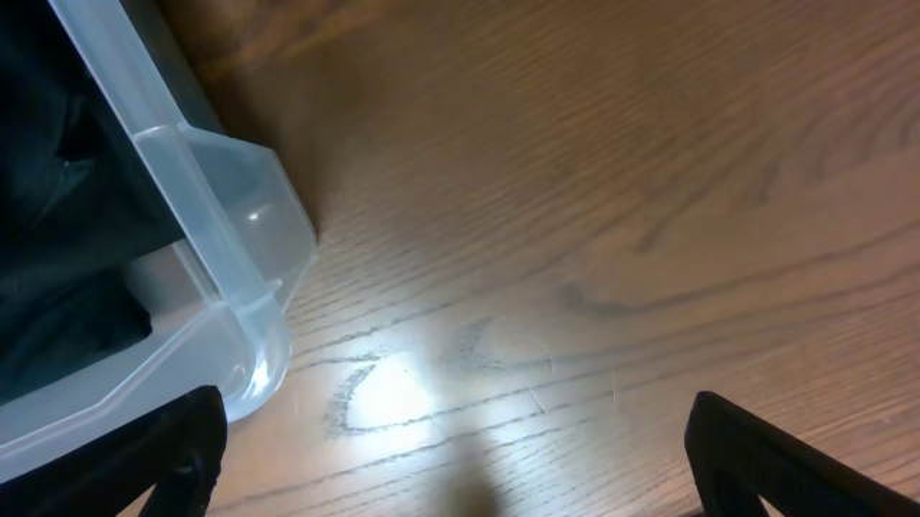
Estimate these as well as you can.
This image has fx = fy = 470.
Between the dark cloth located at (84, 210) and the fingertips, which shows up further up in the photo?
The dark cloth located at (84, 210)
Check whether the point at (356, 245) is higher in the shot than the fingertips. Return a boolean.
True
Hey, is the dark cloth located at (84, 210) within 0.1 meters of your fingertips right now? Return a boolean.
False
